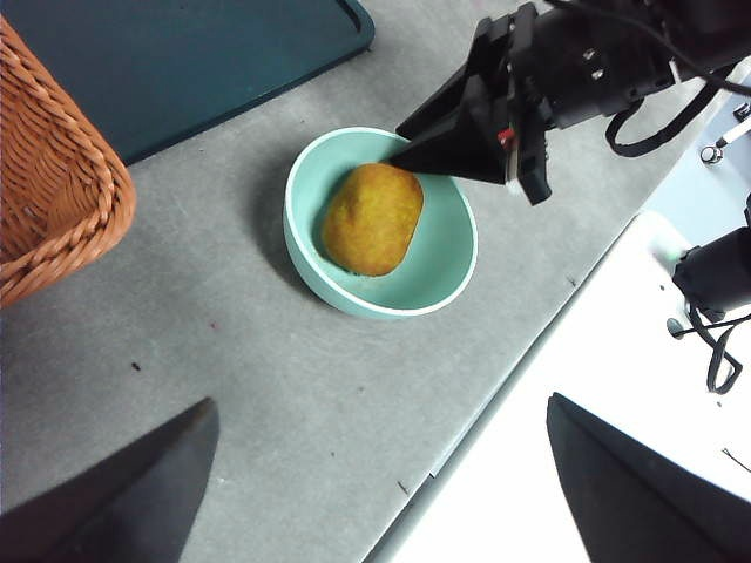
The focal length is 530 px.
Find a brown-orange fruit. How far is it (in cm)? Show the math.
Pixel: (372, 217)
Edges: (353, 272), (388, 166)
Size in pixels = √((388 - 353)² + (272 - 166)²) = 112 px
True size ≈ 6.8 cm
Depth = focal length × true size / size in pixels = 530 × 6.8 / 112 = 32.2 cm
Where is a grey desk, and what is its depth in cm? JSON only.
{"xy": [234, 375], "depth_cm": 28.9}
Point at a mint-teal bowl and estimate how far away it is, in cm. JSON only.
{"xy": [446, 264], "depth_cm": 33.3}
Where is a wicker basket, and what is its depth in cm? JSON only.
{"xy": [48, 175], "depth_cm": 25.2}
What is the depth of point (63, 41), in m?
0.316
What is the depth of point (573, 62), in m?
0.266
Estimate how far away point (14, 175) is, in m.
0.262
